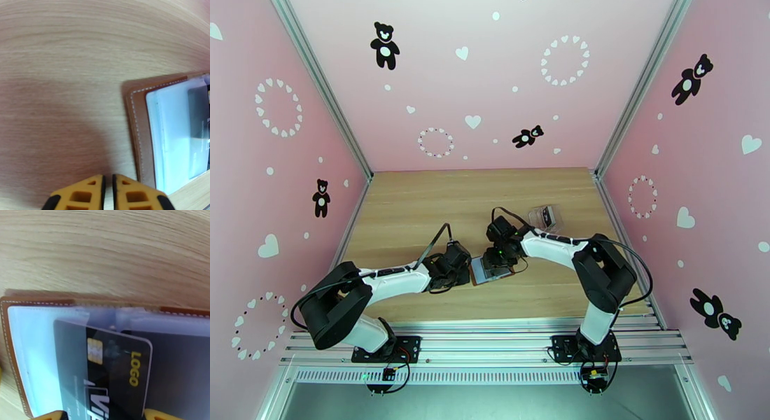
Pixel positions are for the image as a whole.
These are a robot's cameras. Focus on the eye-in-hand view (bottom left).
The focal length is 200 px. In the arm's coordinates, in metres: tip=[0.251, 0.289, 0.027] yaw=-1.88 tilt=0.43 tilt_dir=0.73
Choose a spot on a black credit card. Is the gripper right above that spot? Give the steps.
Black credit card: pixel (108, 384)
Going straight down, the gripper lands at: (106, 415)
Offset right in the picture ~ 0.000 m
Offset up in the picture ~ 0.020 m
Picture right, in the arm's axes = (cos(yaw), sin(yaw)) = (cos(-1.88), sin(-1.88)) = (-0.304, -0.953)
Picture up, in the arm's axes = (-sin(yaw), cos(yaw)) = (0.953, -0.304)
Move = offset right * picture right + offset up * picture up = 0.000 * (-0.304, -0.953) + 0.020 * (0.953, -0.304) = (0.019, -0.006) m
New position = tip + move = (0.251, 0.289) + (0.019, -0.006) = (0.270, 0.283) m
Length of the move = sqrt(0.019**2 + (-0.006)**2) = 0.01992 m
Lined up (within 0.02 m)? 0.01992 < 0.02, so yes
